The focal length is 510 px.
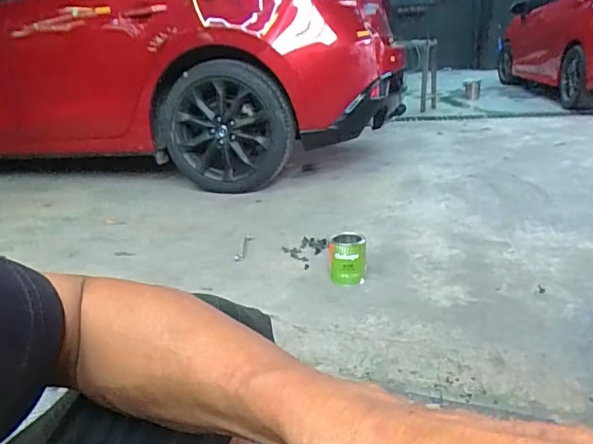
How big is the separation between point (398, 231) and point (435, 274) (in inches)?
17.67

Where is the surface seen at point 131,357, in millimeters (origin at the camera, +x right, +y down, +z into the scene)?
(-95, 78, 292)

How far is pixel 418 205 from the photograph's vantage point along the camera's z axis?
2.275 m

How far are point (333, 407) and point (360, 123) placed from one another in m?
2.499

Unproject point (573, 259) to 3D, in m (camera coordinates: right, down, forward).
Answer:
(0.884, 0.120, 1.625)

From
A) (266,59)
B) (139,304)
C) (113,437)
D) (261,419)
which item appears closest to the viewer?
(261,419)

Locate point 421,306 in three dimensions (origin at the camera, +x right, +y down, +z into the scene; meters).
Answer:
(0.351, 0.236, 1.422)

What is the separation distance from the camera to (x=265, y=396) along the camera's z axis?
234 millimetres

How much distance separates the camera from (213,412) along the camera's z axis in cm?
26.4

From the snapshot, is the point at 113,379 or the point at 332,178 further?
the point at 332,178

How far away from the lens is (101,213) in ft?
8.685

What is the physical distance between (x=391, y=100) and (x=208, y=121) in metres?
1.029

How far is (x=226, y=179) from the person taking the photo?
2881mm

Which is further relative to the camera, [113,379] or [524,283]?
[524,283]

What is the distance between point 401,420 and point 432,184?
2419 mm

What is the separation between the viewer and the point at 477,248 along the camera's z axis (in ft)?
5.702

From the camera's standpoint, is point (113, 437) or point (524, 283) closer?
point (113, 437)

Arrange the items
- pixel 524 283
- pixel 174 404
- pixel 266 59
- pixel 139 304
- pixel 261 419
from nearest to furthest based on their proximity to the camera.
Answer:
1. pixel 261 419
2. pixel 174 404
3. pixel 139 304
4. pixel 524 283
5. pixel 266 59

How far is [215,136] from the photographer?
2821 mm

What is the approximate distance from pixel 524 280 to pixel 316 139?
145.6 cm

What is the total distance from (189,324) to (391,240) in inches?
66.68

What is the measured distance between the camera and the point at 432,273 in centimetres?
156.6

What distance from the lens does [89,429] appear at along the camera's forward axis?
0.355 meters
